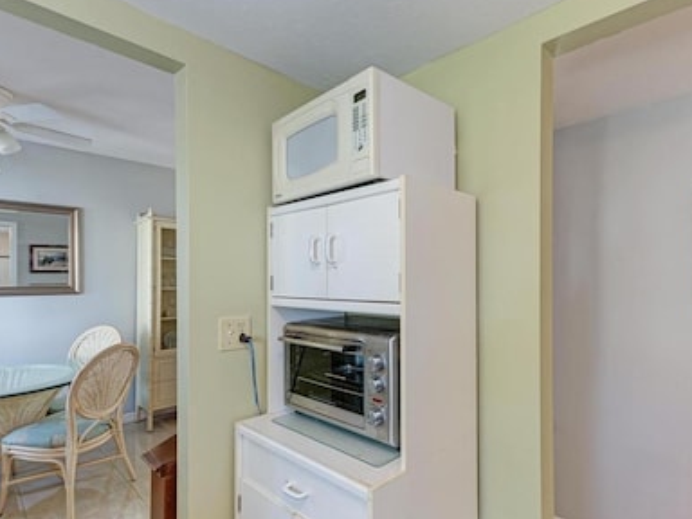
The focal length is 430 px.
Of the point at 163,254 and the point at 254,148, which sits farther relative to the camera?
the point at 163,254

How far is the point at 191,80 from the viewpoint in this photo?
58.2 inches

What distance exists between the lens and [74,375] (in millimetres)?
2725

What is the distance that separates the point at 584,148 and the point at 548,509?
179cm

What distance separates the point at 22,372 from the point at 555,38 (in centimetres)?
345

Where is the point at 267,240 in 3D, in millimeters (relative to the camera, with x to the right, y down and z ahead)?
(-300, -70, 1681)

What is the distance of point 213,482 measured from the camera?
1.48 meters

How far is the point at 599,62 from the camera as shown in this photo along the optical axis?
170 centimetres

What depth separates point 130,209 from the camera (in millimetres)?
4026

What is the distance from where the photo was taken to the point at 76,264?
3674mm

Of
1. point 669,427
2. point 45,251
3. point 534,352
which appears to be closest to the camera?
point 534,352

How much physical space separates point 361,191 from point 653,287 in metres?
1.65

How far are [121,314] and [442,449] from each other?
354 centimetres

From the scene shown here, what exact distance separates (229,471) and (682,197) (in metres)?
2.27

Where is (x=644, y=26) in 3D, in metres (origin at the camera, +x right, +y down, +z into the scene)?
(1.04, -0.80, 1.47)

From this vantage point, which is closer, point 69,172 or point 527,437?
point 527,437

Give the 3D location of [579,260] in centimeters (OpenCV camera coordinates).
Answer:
(126, 1, 227)

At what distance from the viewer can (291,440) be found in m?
1.37

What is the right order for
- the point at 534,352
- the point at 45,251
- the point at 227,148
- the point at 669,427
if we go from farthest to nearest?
1. the point at 45,251
2. the point at 669,427
3. the point at 227,148
4. the point at 534,352

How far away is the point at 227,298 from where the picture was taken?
5.10 ft

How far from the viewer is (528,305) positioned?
4.32 ft

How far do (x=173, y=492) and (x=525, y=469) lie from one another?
1182 mm
